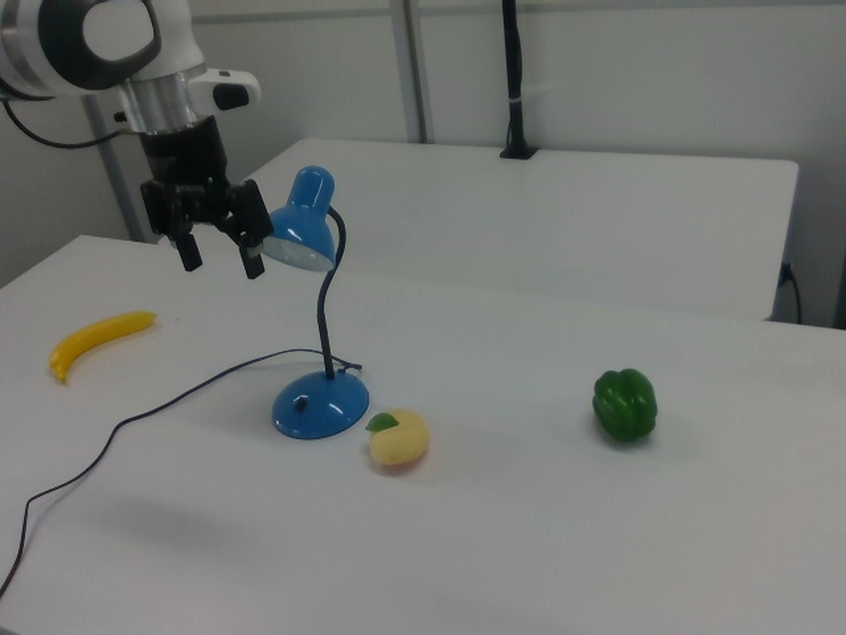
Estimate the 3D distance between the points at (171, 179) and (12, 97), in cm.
15.1
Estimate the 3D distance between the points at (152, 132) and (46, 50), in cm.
14.8
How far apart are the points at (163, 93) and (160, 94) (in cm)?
0.3
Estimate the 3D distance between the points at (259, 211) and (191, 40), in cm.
17.1
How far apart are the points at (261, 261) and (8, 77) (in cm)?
28.2
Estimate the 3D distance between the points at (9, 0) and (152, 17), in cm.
11.0
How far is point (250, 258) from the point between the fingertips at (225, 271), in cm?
5.7
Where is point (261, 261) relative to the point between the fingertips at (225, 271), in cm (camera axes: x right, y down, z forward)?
4.6, -0.9, -3.5
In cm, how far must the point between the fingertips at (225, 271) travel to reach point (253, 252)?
6.4
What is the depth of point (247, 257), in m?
0.831
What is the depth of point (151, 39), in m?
0.690
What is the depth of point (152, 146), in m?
0.771
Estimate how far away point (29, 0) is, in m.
0.631
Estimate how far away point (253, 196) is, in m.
0.800
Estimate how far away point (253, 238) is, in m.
0.805
